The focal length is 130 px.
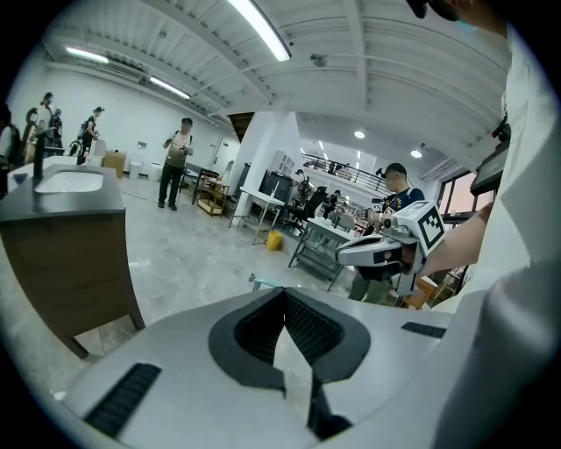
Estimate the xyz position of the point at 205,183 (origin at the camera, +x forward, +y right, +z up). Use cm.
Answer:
(282.2, -180.6, 95.7)

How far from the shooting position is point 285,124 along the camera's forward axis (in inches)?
91.98

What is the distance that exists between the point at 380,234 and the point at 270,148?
2623mm

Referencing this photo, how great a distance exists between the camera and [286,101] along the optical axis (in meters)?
1.960

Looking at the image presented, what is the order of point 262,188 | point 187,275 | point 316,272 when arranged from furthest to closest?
1. point 262,188
2. point 316,272
3. point 187,275

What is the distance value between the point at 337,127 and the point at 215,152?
17.433 feet

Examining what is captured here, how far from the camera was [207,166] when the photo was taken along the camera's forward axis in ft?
14.345

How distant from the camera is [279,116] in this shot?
2.124m

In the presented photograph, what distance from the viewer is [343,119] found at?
4.477 meters

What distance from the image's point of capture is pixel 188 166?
269.3cm

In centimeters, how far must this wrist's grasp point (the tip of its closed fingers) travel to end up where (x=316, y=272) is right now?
204.9

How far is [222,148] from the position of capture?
14.950 feet

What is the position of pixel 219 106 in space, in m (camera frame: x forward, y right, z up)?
(2.756, -1.725, 3.266)

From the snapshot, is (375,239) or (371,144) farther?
(371,144)

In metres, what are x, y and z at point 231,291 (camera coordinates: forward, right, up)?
(1.037, -0.433, -0.587)

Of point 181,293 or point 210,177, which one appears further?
point 210,177

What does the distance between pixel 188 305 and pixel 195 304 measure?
0.045 metres

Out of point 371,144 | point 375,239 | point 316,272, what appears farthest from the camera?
point 371,144

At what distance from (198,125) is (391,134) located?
7.053 metres

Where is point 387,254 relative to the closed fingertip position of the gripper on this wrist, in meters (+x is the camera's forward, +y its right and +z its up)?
(0.059, 0.155, 0.006)

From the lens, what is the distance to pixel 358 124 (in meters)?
4.265

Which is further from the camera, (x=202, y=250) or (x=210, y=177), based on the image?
(x=210, y=177)

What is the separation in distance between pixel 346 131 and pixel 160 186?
266.58 inches

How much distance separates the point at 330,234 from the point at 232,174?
255.9cm

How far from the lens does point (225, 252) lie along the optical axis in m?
1.554

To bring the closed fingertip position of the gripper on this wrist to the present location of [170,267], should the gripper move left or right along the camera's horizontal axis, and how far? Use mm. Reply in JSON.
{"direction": "left", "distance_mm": 987}

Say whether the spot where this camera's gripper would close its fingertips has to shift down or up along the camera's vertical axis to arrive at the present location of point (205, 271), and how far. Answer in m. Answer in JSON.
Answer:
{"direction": "down", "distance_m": 0.396}
